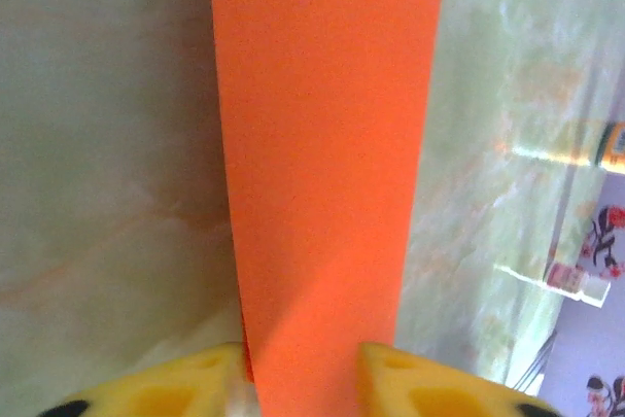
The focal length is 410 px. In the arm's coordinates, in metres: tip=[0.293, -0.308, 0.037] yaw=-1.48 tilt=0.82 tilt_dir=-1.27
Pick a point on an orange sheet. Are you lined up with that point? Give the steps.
Orange sheet: at (323, 45)
Going straight down, the gripper lands at: (244, 302)
Offset right in the picture ≈ 0.026 m
Offset up in the picture ≈ 0.065 m
Picture right, in the arm's axes = (cos(yaw), sin(yaw)) = (cos(-1.48), sin(-1.48)) = (0.091, -0.996)
Picture up, in the arm's axes = (-sin(yaw), cos(yaw)) = (0.996, 0.091)
Move = offset right × picture right + offset up × picture up = 0.026 × (0.091, -0.996) + 0.065 × (0.996, 0.091) = (0.067, -0.020) m
Target = tip + move = (0.293, -0.308) + (0.067, -0.020) = (0.360, -0.328) m
Distance to move = √(0.067² + (-0.020)²) = 0.070 m
Lined up (within 0.02 m)? 0.070 ≥ 0.02, so no
